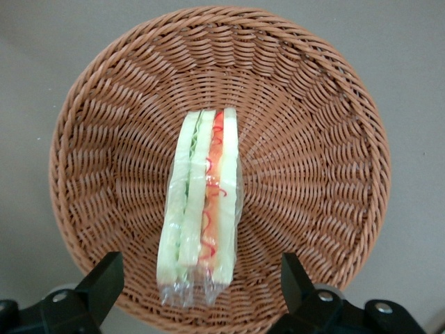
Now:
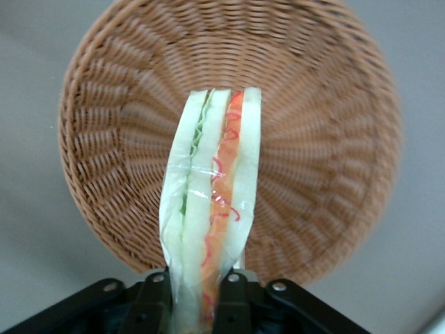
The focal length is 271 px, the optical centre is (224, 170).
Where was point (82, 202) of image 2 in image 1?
[65, 222]
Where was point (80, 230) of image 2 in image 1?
[51, 252]
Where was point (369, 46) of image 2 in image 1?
[366, 100]
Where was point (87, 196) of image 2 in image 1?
[71, 216]
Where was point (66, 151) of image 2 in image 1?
[56, 166]
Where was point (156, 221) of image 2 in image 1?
[140, 246]
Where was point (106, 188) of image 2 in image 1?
[93, 209]
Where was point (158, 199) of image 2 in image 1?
[145, 224]
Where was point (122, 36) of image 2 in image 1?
[135, 60]
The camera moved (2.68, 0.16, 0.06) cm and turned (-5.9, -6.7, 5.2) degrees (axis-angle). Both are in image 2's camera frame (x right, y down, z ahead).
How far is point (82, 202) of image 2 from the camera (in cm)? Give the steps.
In image 1: (65, 222)
Lens distortion: small
Without the rotation = (65, 222) rotated by (5.9, 6.7, -5.2) degrees = (111, 203)
Parallax in x = 111 − 82 = 29 px
Pixels from centre = 111 − 224 = -113 px
Depth = (focal length × move right − pixels from centre × move ahead) ÷ parallax = (271 × 2.68 − (-113) × 0.06) ÷ 29 = (726.28 − (-6.78)) ÷ 29 = 733.06 ÷ 29 = 25.3 cm
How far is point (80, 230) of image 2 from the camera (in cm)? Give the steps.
In image 1: (51, 252)
Lens distortion: small
Without the rotation = (51, 252) rotated by (5.9, 6.7, -5.2) degrees = (103, 231)
Parallax in x = 103 − 80 = 23 px
Pixels from centre = 103 − 224 = -121 px
Depth = (focal length × move right − pixels from centre × move ahead) ÷ parallax = (271 × 2.68 − (-121) × 0.06) ÷ 23 = (726.28 − (-7.26)) ÷ 23 = 733.54 ÷ 23 = 31.9 cm
